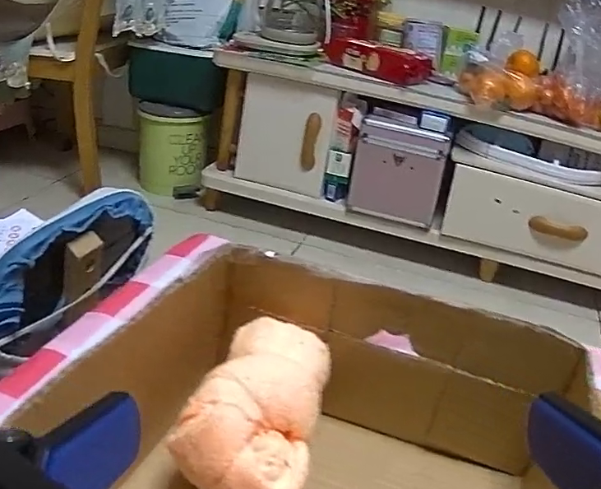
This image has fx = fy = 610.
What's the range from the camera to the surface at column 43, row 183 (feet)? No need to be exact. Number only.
5
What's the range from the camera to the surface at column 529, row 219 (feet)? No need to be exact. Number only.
4
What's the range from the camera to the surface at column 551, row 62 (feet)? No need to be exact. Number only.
5
